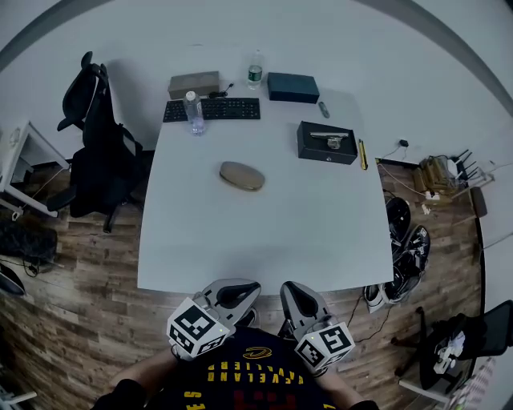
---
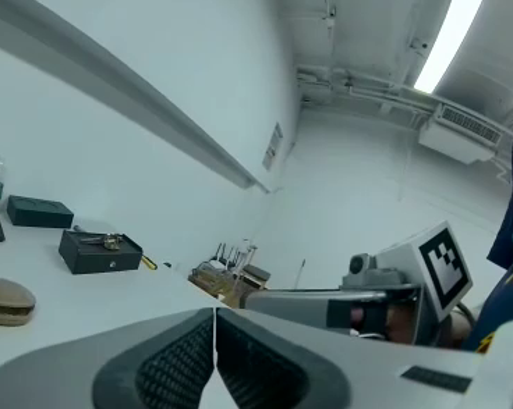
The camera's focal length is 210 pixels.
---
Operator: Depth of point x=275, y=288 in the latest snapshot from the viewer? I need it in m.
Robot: 2.93 m
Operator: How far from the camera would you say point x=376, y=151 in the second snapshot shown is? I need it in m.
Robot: 2.85 m
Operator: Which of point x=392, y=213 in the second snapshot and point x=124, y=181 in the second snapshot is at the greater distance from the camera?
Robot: Point x=392, y=213 in the second snapshot
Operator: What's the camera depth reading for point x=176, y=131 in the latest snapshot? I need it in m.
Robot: 1.23 m
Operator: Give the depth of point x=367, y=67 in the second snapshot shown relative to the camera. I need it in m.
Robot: 2.16 m
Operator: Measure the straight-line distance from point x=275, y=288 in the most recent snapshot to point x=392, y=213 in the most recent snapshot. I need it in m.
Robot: 1.91 m
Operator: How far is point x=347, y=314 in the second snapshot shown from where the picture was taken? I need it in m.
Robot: 0.13 m
